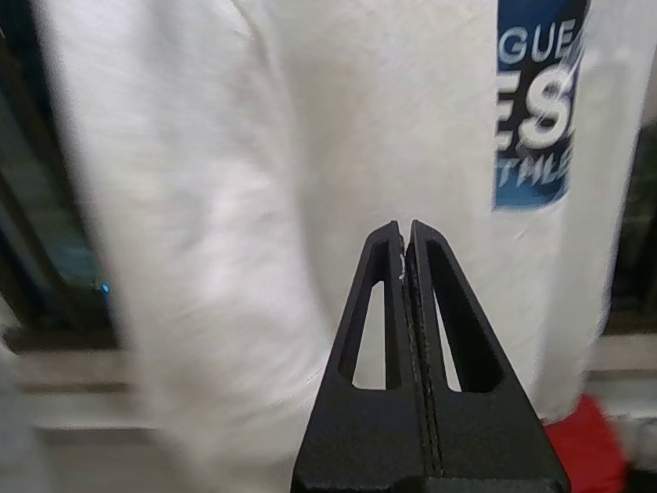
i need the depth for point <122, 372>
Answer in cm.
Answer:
122.1cm.
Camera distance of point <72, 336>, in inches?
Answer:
52.4in.
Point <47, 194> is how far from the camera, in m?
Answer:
1.095m.
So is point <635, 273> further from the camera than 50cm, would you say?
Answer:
Yes.
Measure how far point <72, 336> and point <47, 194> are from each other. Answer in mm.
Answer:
419mm.
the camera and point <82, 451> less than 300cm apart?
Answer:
Yes.
